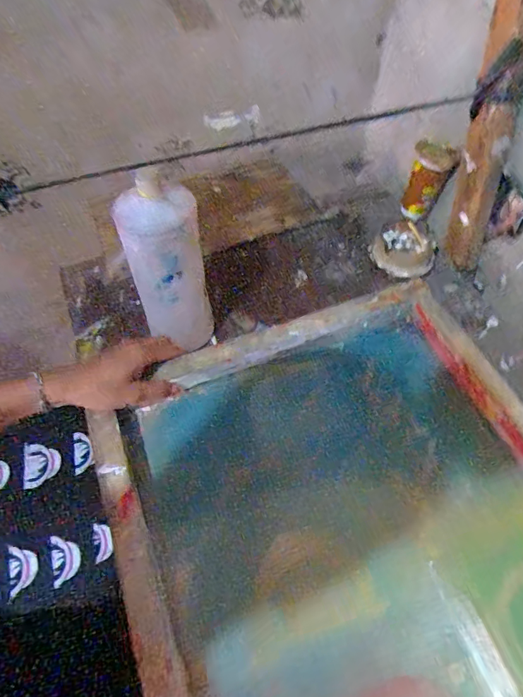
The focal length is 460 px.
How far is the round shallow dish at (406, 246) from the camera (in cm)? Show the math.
Opposite edges: (368, 250), (436, 250)
True size: about 10.2 cm
Size in pixels = 436 - 368 = 68 px
Distance from the camera = focal length * true size / size in pixels = 460 * 10.2 / 68 = 69.0 cm
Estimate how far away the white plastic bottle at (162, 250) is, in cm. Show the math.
Opposite edges: (143, 173), (199, 349)
True size: about 21.3 cm
Size in pixels = sqrt((199 - 143)^2 + (349 - 173)^2) = 185 px
Distance from the camera = focal length * true size / size in pixels = 460 * 21.3 / 185 = 53.0 cm
